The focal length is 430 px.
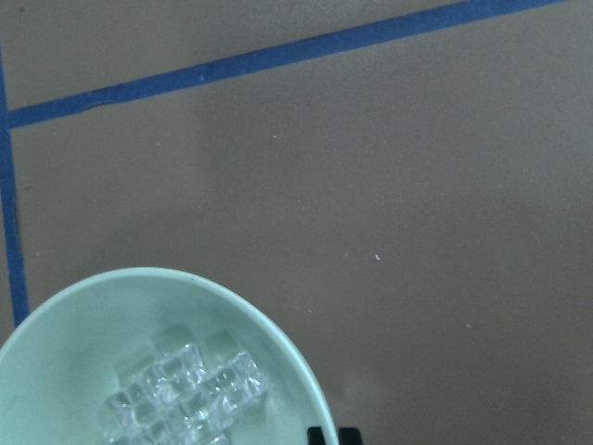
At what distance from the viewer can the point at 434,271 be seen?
0.188 m

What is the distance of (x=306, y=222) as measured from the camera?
19.8 cm

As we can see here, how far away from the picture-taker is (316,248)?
0.646 feet

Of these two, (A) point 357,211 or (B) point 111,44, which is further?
(B) point 111,44

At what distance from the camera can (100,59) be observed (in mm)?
218

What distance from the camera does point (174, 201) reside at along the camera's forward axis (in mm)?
208

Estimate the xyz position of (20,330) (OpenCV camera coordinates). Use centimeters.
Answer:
(-11.2, 4.4, 17.2)

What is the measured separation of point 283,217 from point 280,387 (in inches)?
2.99

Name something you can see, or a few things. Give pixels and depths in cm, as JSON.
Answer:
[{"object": "bowl", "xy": [84, 316], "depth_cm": 18.0}]

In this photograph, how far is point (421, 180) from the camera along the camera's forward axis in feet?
0.626

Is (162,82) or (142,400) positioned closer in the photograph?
(142,400)

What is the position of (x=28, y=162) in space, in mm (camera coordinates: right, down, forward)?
(-140, -30, 222)

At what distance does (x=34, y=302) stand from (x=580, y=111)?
10.72 inches

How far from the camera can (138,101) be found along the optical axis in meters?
0.214

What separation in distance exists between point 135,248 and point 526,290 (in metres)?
0.180

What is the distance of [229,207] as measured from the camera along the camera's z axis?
20.4 centimetres

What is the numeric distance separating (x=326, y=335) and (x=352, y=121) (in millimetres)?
98
